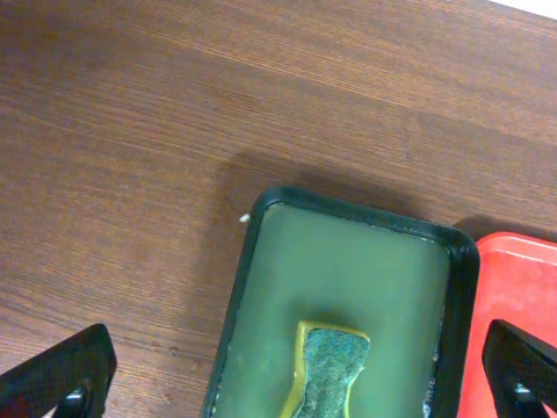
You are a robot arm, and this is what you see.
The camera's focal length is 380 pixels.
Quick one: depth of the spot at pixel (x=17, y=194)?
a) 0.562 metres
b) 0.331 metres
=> b
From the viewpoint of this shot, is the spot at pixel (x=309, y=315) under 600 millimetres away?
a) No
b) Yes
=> b
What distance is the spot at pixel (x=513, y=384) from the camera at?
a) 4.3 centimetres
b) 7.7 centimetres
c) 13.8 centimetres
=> b
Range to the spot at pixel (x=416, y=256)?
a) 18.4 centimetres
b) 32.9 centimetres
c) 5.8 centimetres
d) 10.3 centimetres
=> b
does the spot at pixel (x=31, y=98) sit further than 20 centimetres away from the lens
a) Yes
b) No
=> a
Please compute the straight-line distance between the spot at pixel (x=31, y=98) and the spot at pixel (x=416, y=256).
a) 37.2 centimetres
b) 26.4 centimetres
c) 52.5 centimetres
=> a
